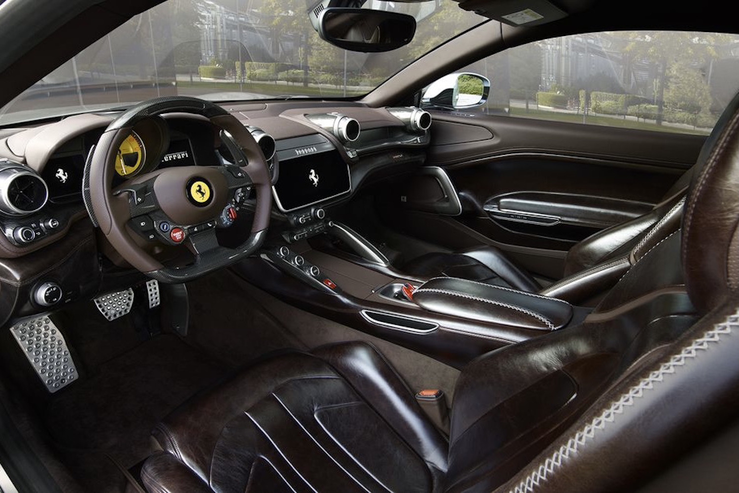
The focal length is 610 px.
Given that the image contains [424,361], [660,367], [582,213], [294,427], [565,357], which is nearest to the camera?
[660,367]

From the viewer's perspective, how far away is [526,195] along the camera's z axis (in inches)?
117

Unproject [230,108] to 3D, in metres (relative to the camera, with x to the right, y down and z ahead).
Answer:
(-0.59, -0.58, 2.57)

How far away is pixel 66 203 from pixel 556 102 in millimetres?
2309

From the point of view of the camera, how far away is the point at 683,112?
2.72 m

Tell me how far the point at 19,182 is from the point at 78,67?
0.40m

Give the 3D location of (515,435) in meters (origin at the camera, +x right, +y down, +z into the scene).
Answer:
(0.25, 0.33, 1.06)

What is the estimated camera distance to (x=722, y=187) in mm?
623

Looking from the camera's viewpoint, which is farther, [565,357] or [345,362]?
[345,362]

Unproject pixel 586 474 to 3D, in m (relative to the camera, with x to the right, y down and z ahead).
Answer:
(0.23, 0.24, 0.64)

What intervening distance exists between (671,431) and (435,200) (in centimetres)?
269

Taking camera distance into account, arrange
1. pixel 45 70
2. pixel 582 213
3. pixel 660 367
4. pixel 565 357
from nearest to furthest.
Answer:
pixel 660 367 < pixel 45 70 < pixel 565 357 < pixel 582 213

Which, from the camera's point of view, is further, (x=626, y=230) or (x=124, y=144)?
(x=626, y=230)

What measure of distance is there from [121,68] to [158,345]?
3.54 ft

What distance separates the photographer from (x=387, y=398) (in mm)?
1667

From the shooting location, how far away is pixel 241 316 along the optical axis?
2412 mm

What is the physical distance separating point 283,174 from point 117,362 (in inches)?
38.1

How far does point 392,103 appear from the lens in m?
3.14

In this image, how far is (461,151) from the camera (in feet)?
10.3

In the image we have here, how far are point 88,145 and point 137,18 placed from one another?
24.9 inches

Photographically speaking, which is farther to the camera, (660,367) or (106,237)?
(106,237)

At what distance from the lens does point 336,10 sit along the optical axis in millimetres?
1801

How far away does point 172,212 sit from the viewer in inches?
64.3
